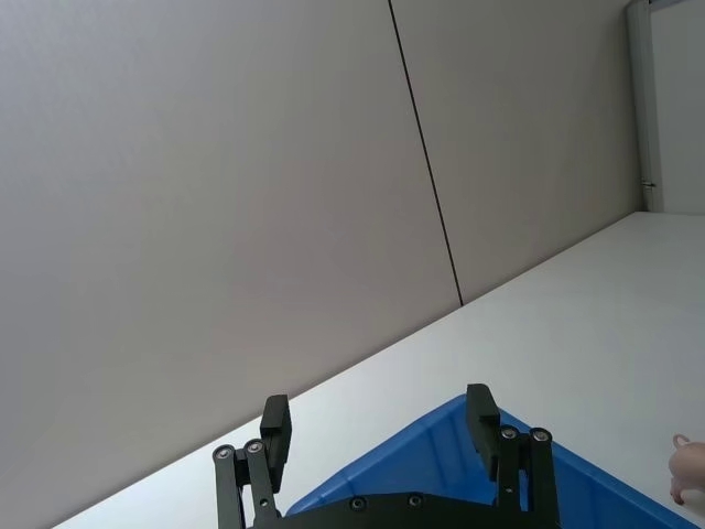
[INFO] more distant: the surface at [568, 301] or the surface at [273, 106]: The surface at [568, 301].
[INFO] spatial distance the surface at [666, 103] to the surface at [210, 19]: 27 in.
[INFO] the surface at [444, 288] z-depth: 25 in.
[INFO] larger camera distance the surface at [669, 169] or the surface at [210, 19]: The surface at [669, 169].
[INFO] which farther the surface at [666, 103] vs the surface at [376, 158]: The surface at [666, 103].
